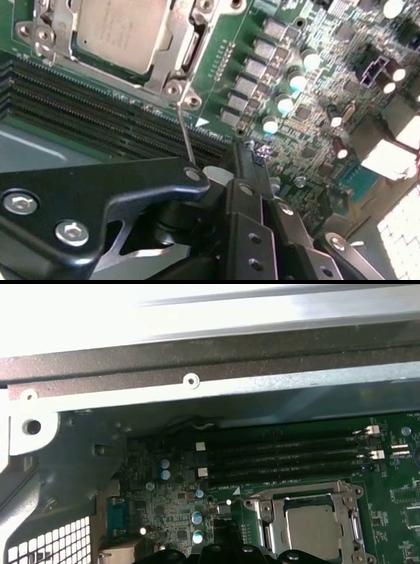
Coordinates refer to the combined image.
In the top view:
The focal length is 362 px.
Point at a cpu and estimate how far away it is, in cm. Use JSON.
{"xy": [119, 17], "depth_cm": 17.0}
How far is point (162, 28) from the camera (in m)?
0.173
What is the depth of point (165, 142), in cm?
22.0
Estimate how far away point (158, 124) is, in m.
0.213
